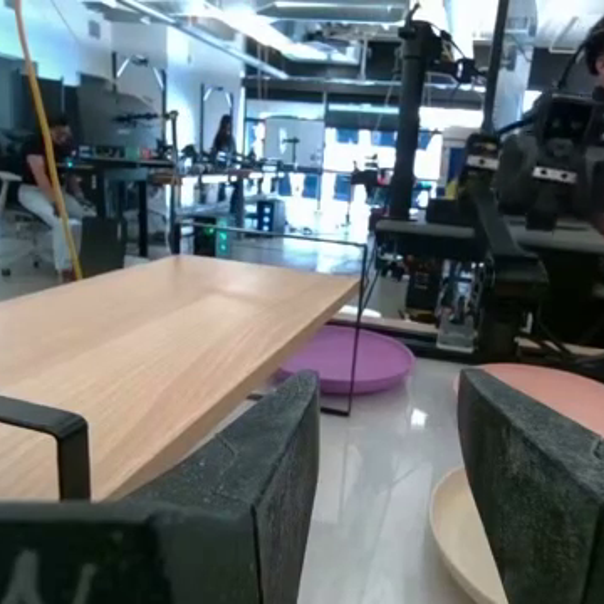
The beige plate at column 458, row 531 is located 33.2 cm from the end effector's fingertips.
